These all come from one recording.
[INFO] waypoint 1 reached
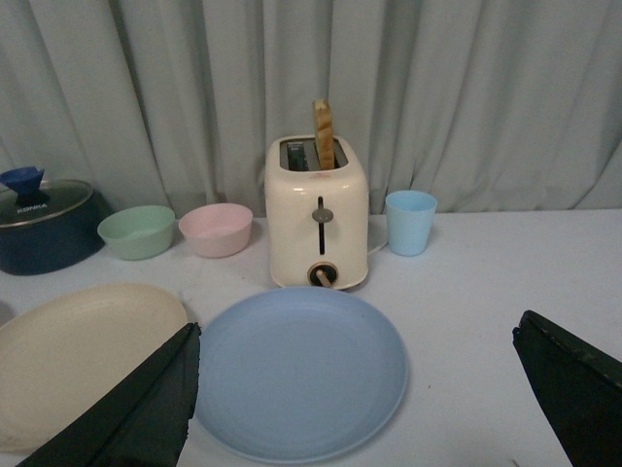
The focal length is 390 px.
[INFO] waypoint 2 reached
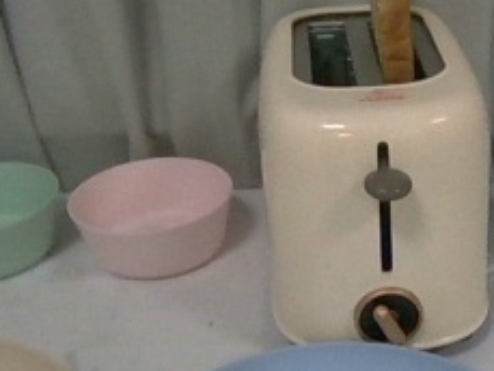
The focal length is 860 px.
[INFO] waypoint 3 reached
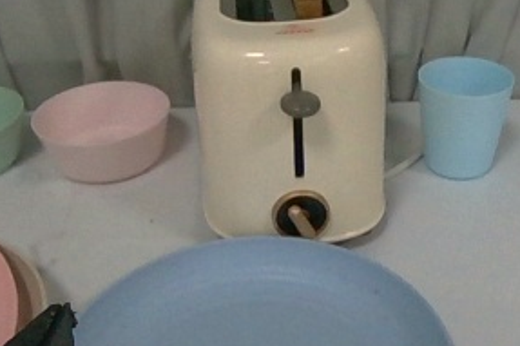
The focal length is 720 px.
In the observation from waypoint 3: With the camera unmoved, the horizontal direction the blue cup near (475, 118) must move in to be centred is left.
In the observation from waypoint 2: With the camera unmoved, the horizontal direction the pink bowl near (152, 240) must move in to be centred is right.
